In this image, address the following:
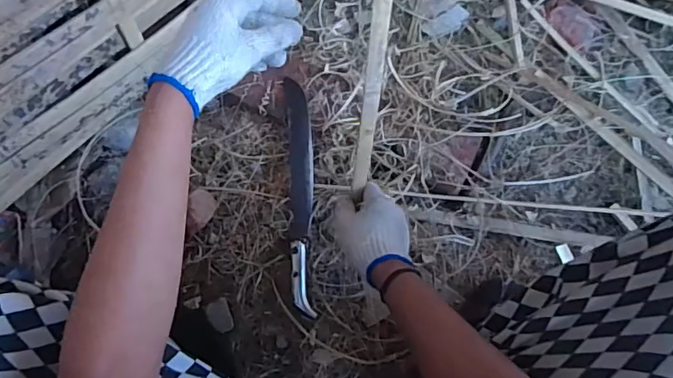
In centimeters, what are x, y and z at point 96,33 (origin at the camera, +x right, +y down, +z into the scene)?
(-34.4, -22.2, 71.5)

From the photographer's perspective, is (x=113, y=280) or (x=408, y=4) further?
(x=408, y=4)

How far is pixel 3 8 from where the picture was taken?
59.7 cm

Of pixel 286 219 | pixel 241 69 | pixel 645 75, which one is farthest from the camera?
pixel 645 75

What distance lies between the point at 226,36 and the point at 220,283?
1.443ft

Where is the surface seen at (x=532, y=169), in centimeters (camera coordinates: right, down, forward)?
(33.0, -3.3, 90.0)

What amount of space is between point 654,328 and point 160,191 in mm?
417

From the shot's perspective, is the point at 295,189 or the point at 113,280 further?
the point at 295,189

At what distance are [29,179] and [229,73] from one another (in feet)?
1.673

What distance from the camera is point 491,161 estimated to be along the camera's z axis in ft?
2.857

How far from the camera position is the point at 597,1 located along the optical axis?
104.2 centimetres

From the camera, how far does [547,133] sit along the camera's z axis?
0.929 m

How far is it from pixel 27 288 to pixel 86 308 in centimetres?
11.7

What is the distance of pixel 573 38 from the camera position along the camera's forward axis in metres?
1.004

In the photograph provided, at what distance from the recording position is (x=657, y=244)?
1.510 feet

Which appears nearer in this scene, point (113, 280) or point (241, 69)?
point (113, 280)

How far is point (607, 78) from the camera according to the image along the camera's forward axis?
0.960m

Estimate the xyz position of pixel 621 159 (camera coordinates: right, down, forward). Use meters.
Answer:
(0.477, -0.048, 0.907)

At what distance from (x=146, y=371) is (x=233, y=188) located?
1.515ft

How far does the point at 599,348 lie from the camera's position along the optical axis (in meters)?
0.453

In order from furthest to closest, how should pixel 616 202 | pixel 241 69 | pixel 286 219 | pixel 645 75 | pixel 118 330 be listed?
1. pixel 645 75
2. pixel 616 202
3. pixel 286 219
4. pixel 241 69
5. pixel 118 330

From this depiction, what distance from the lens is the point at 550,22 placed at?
1.018 metres

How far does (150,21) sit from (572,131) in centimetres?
72.7
